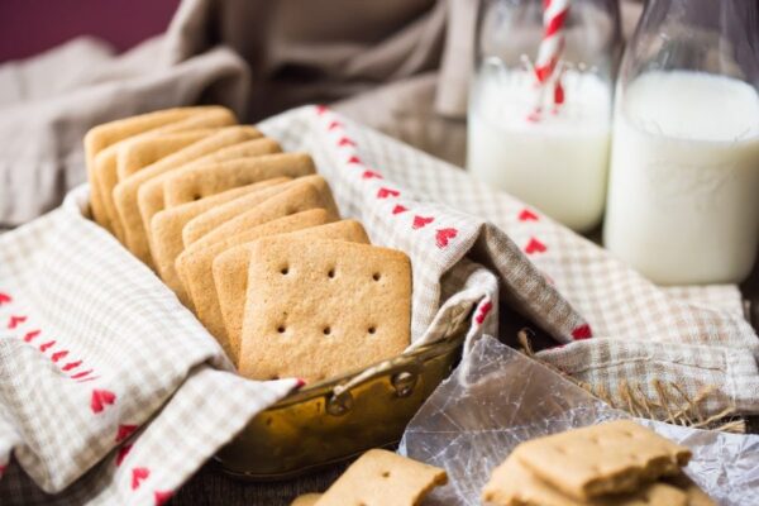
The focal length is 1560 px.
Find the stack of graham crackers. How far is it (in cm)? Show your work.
Location: (249, 243)
Opposite edges: (98, 127), (396, 354)
Size in pixels = √((396 − 98)² + (354 − 127)²) = 375 px
True size ≈ 15.5 cm
Distance = focal length × true size ÷ size in pixels = 1560 × 15.5 ÷ 375 = 64.5 cm
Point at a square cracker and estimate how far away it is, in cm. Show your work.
Location: (602, 458)
Opposite edges: (520, 461), (690, 454)
Size in pixels = √((690 − 520)² + (461 − 454)²) = 170 px
True size ≈ 5.9 cm
Distance = focal length × true size ÷ size in pixels = 1560 × 5.9 ÷ 170 = 54.1 cm
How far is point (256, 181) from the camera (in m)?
0.694
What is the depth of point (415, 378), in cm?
60.1
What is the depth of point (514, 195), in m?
0.766
